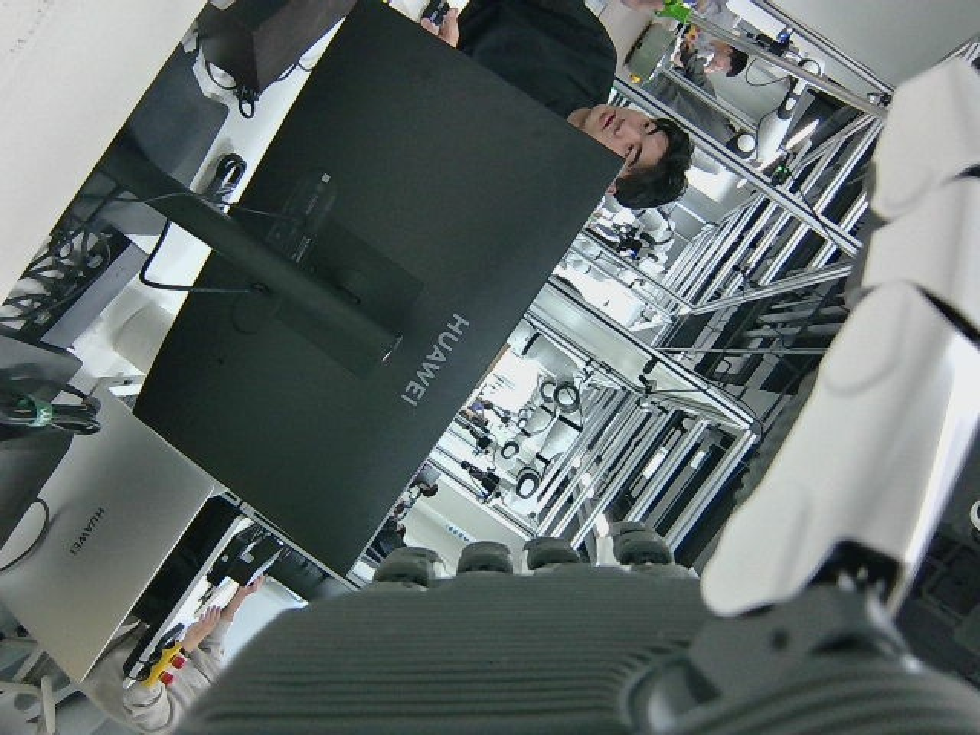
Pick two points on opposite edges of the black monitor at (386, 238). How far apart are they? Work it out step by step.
Real size ~ 52.2 cm
Endpoints: (225, 483), (493, 77)
Size in pixels = sqrt((493 - 225)**2 + (483 - 77)**2) = 486 px
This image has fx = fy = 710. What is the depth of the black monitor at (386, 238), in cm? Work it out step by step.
Distance = focal length * real size / size in pixels = 710 * 52.2 / 486 = 76.3 cm
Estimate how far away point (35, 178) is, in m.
0.509
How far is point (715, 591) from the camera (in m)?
0.082
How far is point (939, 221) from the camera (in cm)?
8.7
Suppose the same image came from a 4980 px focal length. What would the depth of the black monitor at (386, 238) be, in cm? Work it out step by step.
Distance = focal length * real size / size in pixels = 4980 * 52.2 / 486 = 534.9 cm
